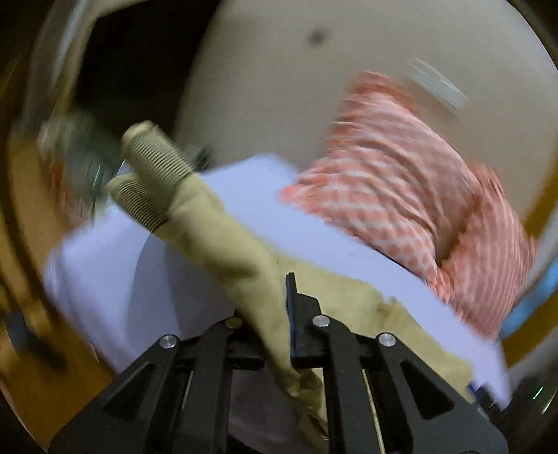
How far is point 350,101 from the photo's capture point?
21.14 inches

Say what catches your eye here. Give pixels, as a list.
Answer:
- pants (223, 238)

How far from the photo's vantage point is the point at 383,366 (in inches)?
2.17

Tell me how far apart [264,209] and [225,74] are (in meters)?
0.61

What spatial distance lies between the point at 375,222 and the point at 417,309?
0.23 m

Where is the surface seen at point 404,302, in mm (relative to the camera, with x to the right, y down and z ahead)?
(259, 151, 368)

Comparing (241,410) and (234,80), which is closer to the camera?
(241,410)

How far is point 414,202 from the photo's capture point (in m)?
0.49

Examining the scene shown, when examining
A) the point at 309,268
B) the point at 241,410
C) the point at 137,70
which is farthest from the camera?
the point at 137,70

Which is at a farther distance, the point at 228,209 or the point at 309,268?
the point at 228,209

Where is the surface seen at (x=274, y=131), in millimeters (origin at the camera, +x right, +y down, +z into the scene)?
(-14, -330, 678)

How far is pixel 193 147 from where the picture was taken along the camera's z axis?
0.81 meters

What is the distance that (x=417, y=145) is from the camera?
0.46 metres

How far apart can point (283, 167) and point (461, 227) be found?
0.63 m

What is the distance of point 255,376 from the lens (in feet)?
0.54

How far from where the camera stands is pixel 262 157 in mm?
621

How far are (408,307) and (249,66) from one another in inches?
33.82

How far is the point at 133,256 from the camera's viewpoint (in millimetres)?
202
